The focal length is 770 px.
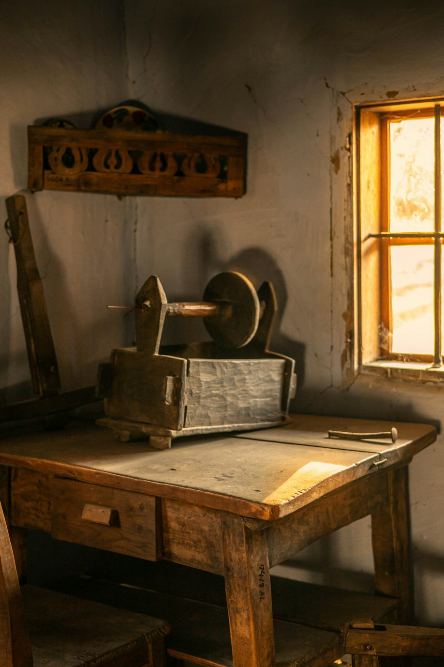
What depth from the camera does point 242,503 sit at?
174 cm

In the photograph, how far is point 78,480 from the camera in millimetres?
2117

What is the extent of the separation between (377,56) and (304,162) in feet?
1.38

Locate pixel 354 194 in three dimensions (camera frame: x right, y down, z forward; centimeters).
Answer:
(45, -47, 263)

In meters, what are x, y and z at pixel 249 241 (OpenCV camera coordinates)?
(0.10, -0.34, 2.86)

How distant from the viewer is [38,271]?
2.64 meters

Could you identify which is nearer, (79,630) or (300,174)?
(79,630)

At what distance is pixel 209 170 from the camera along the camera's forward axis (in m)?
2.83

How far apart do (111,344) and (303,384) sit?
30.0 inches

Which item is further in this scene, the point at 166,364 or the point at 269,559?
the point at 166,364

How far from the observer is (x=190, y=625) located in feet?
7.49

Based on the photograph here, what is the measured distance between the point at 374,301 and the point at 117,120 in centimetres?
114

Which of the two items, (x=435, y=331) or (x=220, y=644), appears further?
(x=435, y=331)

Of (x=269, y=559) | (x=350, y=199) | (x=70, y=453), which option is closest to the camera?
(x=269, y=559)

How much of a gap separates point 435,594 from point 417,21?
1847mm

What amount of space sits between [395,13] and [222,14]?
663 mm

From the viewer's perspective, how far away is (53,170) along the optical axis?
2.65m

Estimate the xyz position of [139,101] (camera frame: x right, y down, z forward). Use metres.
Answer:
(-0.32, -0.91, 3.03)

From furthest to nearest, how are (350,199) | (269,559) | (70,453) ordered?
1. (350,199)
2. (70,453)
3. (269,559)

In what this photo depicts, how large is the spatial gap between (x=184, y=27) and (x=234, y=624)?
215cm

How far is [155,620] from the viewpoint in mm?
2057

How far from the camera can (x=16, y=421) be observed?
261 centimetres

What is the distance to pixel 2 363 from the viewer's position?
8.44 ft
